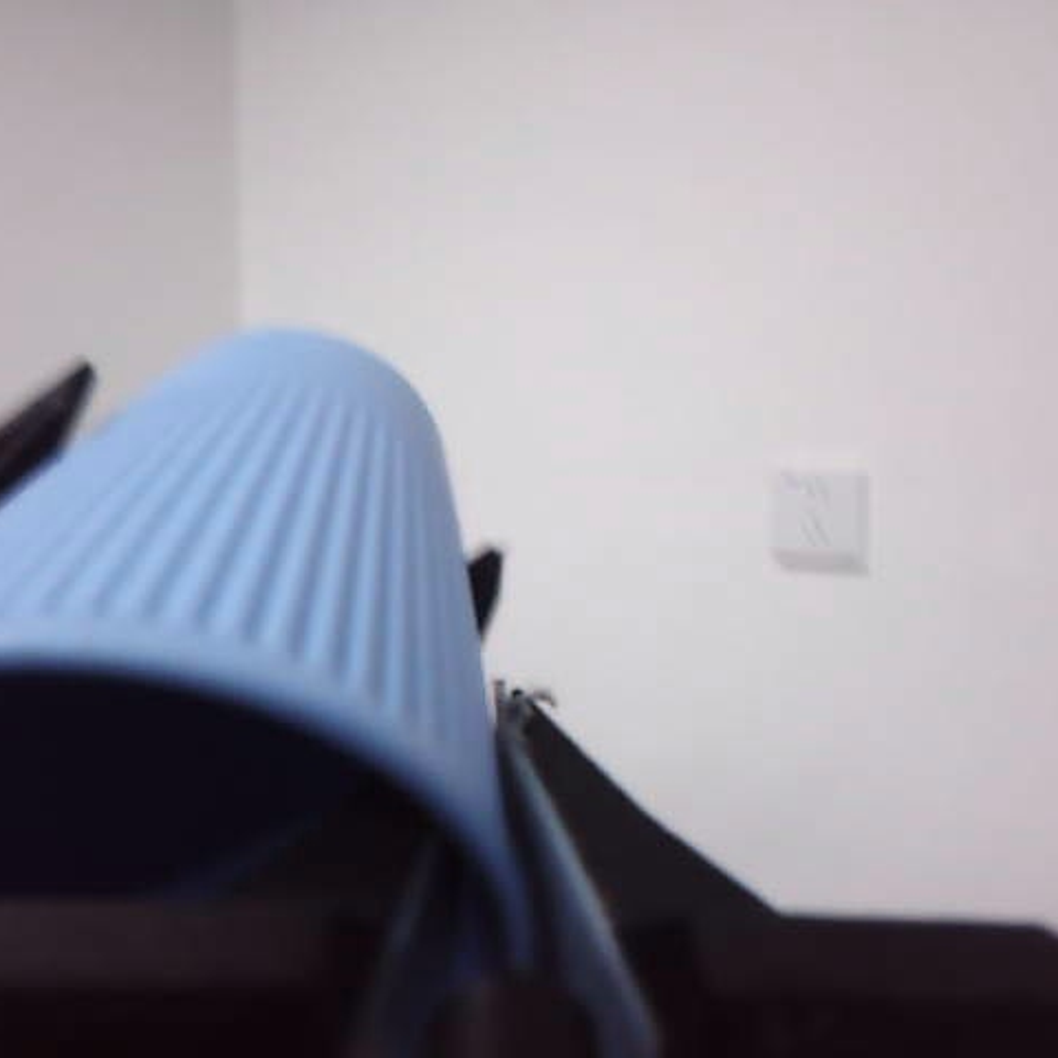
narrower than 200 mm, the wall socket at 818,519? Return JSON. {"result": true}
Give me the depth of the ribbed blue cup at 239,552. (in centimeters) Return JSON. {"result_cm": 9.7}
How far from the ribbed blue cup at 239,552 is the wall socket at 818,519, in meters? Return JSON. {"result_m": 0.876}
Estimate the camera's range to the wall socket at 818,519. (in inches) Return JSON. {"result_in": 35.9}
